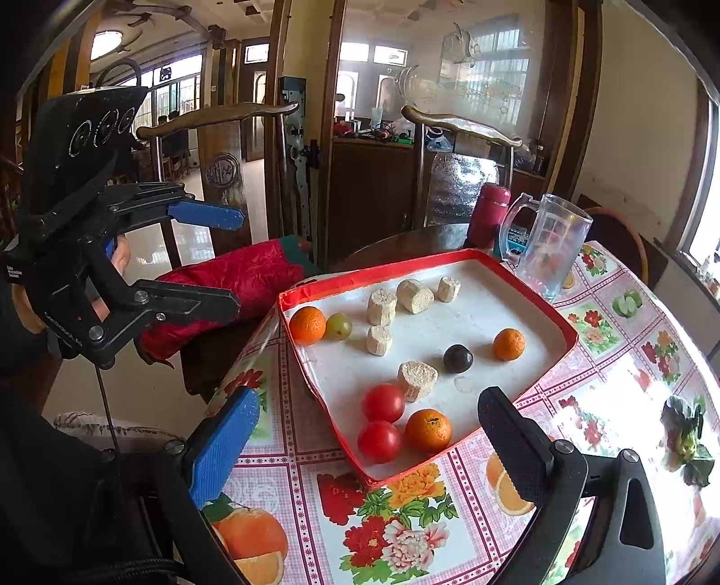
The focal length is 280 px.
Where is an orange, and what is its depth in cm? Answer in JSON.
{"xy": [308, 321], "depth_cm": 24.2}
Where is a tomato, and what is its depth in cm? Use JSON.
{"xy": [383, 403], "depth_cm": 19.4}
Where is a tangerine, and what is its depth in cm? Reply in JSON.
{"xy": [508, 346], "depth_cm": 25.3}
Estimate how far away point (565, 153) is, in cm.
119.8
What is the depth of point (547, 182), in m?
1.262
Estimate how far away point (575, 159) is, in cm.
115.9
